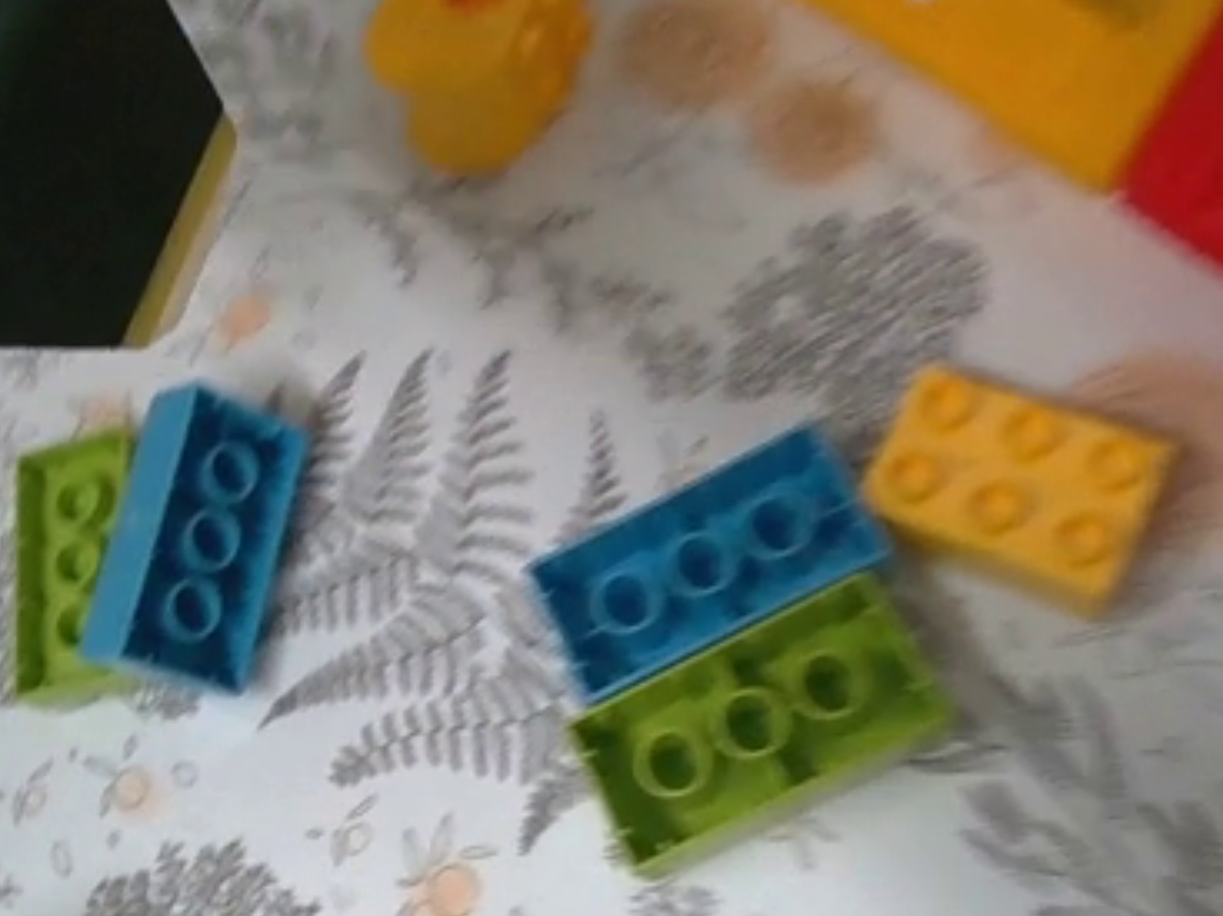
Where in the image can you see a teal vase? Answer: Not in view
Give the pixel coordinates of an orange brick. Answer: (x=1018, y=481)
